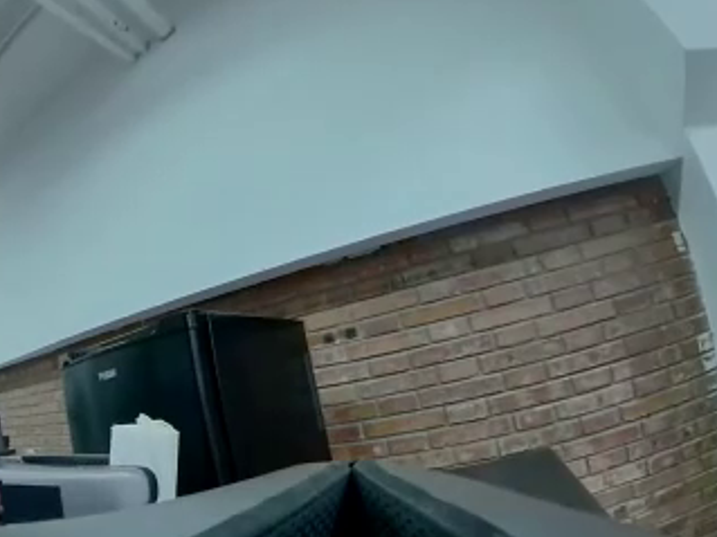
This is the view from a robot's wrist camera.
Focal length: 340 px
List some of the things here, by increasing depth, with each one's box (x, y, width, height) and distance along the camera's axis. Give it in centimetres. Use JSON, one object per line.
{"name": "white paper bag", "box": [110, 416, 70, 85], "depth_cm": 17.7}
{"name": "black mini fridge", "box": [63, 310, 267, 187], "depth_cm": 52.7}

